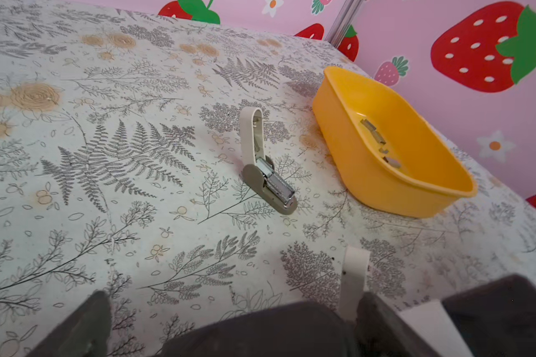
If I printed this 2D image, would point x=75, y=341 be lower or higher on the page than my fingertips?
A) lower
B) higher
A) lower
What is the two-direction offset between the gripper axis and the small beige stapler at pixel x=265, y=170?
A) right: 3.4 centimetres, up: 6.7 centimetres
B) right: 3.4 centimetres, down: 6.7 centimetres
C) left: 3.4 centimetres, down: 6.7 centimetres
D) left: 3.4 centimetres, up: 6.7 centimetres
B) right: 3.4 centimetres, down: 6.7 centimetres
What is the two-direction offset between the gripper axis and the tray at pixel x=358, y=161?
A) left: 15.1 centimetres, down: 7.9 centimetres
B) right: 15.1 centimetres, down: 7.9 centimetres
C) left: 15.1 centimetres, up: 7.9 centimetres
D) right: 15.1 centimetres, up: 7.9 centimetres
B) right: 15.1 centimetres, down: 7.9 centimetres
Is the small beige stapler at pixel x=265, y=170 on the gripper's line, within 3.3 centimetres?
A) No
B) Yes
A) No
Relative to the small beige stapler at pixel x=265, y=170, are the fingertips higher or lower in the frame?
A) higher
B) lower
B) lower
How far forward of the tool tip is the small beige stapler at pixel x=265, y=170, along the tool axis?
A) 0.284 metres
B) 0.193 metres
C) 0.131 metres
B) 0.193 metres
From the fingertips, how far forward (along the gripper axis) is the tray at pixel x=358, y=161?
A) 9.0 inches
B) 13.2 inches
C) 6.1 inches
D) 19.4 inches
A) 9.0 inches
